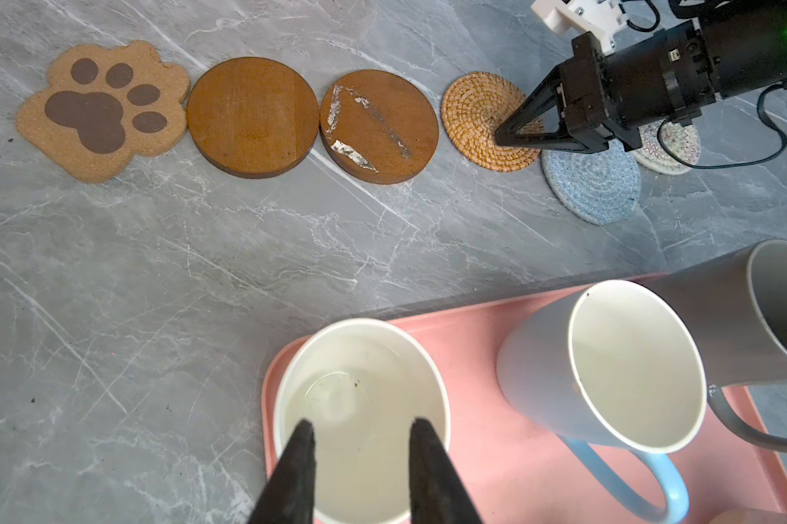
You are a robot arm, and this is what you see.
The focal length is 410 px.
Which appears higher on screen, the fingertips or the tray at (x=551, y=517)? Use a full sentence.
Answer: In the photo, the fingertips appear higher than the tray at (x=551, y=517).
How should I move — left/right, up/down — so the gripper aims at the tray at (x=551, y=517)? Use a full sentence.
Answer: Lining up the fingers on the tray means moving them 5.1 in right and 8.4 in down.
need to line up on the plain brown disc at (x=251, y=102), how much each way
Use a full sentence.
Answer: For the TCP to aim directly at the plain brown disc at (x=251, y=102), the required in-plane correction is 3.6 in left and 0.3 in up.
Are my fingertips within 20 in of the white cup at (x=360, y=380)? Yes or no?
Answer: yes
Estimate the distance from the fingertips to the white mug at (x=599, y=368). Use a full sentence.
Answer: Measured from the fingertips, the white mug at (x=599, y=368) is 10.0 in away.
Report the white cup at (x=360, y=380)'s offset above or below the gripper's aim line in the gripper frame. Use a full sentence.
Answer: For the arm to point straight at the white cup at (x=360, y=380), its up/down shift in the gripper's own frame is 5.3 in down.
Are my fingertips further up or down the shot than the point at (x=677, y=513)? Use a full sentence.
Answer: The fingertips are further up in the shot.
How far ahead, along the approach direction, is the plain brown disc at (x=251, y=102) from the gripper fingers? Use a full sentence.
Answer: The approach depth from the fingertips to the plain brown disc at (x=251, y=102) is about 11.4 in.
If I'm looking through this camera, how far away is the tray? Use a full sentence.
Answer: The range from the camera to the tray is 11.0 in.
